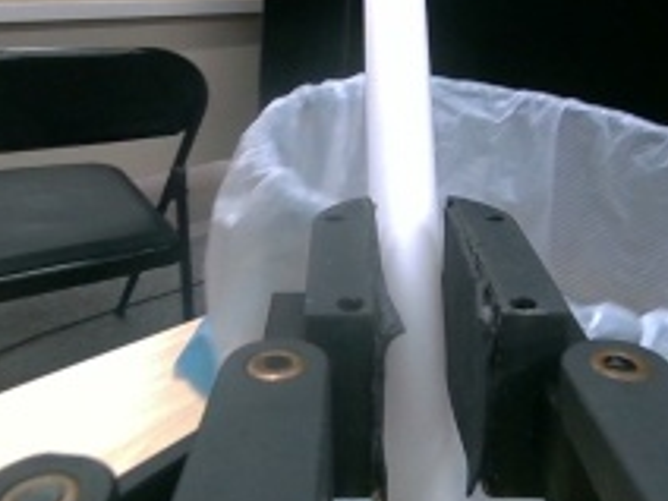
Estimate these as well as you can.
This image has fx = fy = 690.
Relative to the camera, the spot at pixel (656, 89) sits at a depth of 1.29 m.
The distance between the camera and the spot at pixel (666, 42) comes out to 1.25 m.
The real-world distance between the spot at pixel (433, 319) and the spot at pixel (341, 7) is approximately 1.61 m.
Of the spot at pixel (515, 1) and the spot at pixel (433, 319), the shallower in depth is the spot at pixel (433, 319).
The spot at pixel (530, 445) and the spot at pixel (515, 1) sit about 1.51 m from each other.
Seen from the camera, of the spot at pixel (341, 7) and the spot at pixel (285, 143) the further one is the spot at pixel (341, 7).
